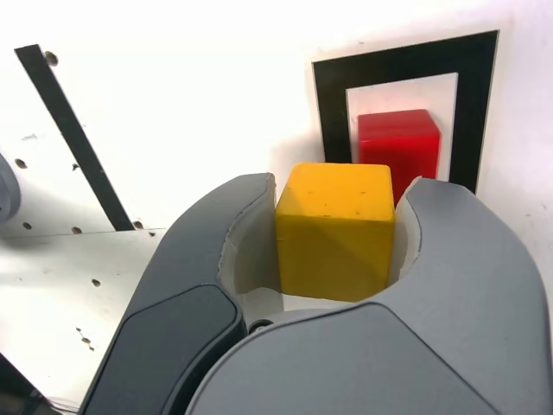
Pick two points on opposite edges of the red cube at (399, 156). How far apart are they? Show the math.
True size ≈ 4.0 cm
Edge pixels: (358, 158), (438, 156)
Size in pixels = √((438 − 358)² + (158 − 156)²) = 80 px
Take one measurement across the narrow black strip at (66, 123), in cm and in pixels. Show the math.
True size ≈ 14.8 cm
Edge pixels: (25, 46), (123, 230)
Size in pixels = √((123 − 25)² + (230 − 46)²) = 208 px
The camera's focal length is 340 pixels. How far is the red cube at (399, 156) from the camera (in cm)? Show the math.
Depth = focal length × true size ÷ size in pixels = 340 × 4.0 ÷ 80 = 17.0 cm
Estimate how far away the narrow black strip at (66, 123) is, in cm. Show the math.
Depth = focal length × true size ÷ size in pixels = 340 × 14.8 ÷ 208 = 24.2 cm
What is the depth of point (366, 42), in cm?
18.6
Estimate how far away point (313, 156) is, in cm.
22.8
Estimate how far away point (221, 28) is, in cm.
19.3
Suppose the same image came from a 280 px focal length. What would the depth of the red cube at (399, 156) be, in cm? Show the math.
Depth = focal length × true size ÷ size in pixels = 280 × 4.0 ÷ 80 = 14.0 cm
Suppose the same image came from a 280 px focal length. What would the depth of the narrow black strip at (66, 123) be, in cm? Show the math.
Depth = focal length × true size ÷ size in pixels = 280 × 14.8 ÷ 208 = 19.9 cm
